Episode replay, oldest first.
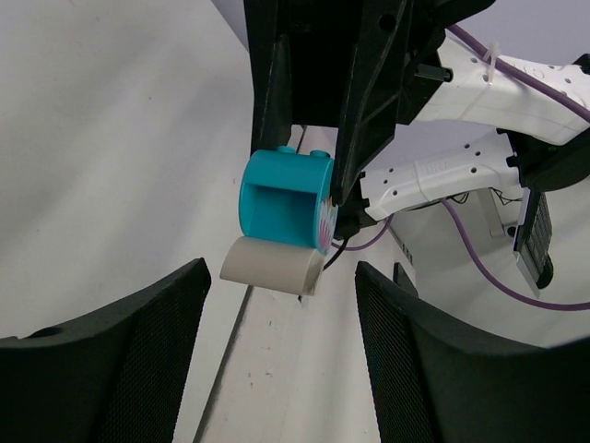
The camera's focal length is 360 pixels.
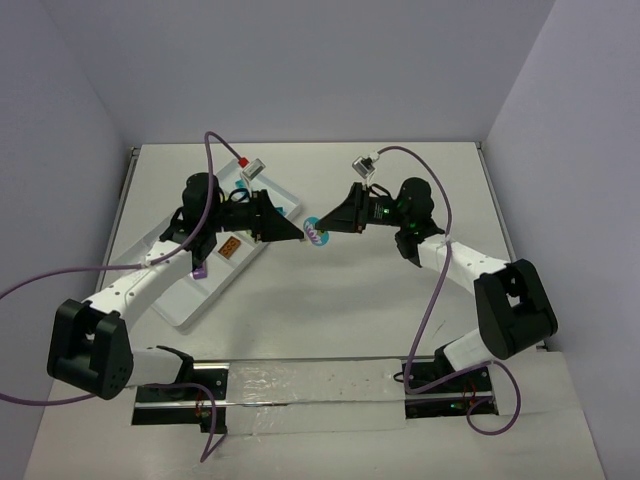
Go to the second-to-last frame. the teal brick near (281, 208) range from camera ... 0.14 meters.
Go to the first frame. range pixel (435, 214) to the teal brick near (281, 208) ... 1.00 meters.
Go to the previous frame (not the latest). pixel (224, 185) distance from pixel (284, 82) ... 0.34 meters.
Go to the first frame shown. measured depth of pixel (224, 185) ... 0.51 meters.
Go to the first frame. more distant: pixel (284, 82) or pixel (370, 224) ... Pixel (370, 224).
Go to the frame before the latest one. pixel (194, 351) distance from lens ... 0.40 meters.
